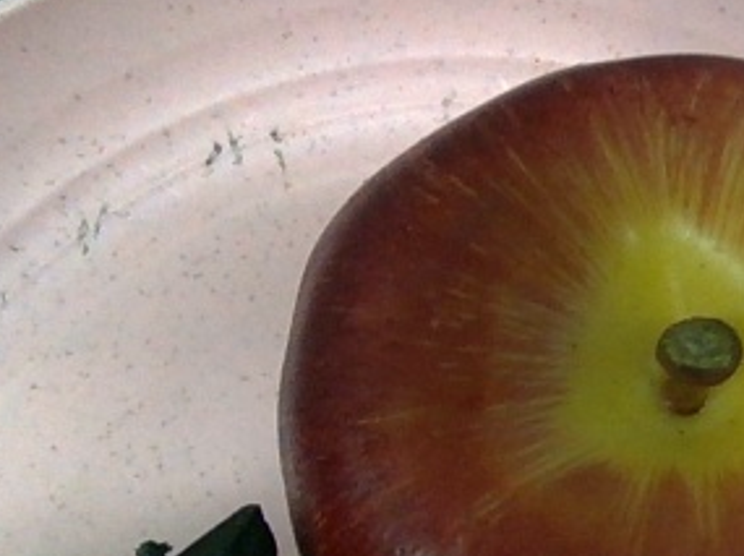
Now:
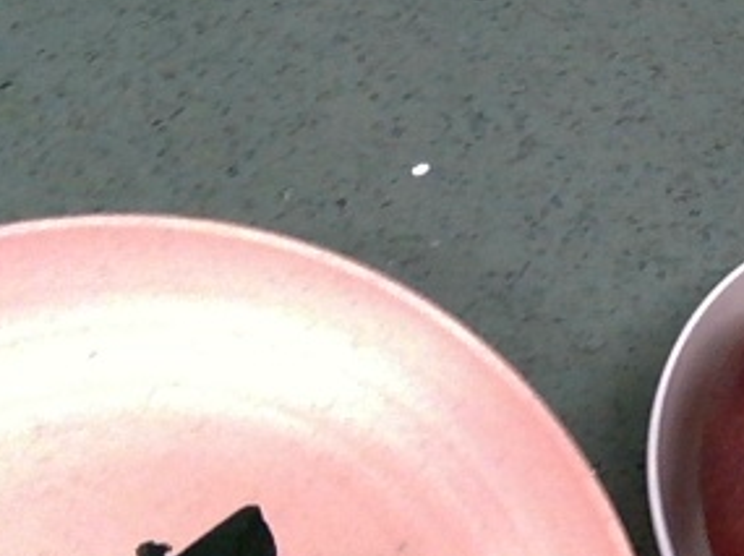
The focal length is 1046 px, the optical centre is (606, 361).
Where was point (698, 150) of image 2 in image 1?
out of view
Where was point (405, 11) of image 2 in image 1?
out of view
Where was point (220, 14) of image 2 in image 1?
out of view
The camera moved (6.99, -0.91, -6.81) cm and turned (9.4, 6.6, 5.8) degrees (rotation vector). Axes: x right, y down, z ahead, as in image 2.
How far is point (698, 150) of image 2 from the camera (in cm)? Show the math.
In image 1: out of view, so can't triangulate
Depth by eye ≈ 28.8 cm
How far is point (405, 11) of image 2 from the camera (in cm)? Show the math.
In image 1: out of view, so can't triangulate
Depth by eye ≈ 29.9 cm
